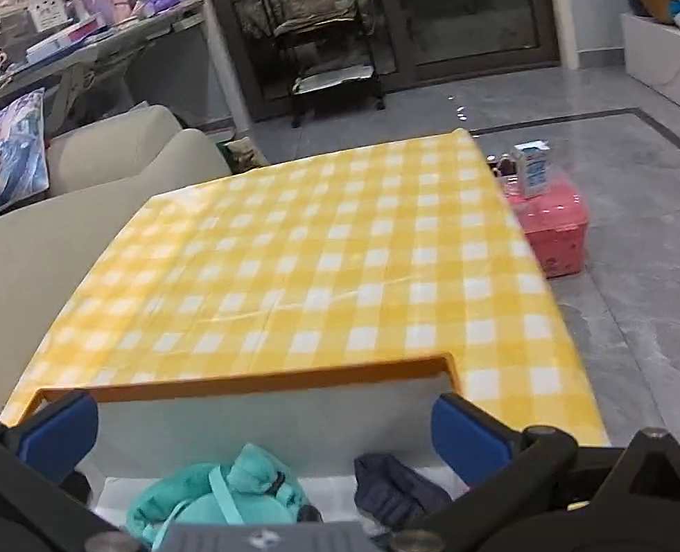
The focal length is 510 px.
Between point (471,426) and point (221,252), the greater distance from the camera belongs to point (221,252).
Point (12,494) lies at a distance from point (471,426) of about 3.6 in.
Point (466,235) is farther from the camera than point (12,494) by 20.7 in.
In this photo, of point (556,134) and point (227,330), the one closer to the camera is point (227,330).
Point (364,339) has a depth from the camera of 19.0 in.
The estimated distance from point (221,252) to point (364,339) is 11.1 in.
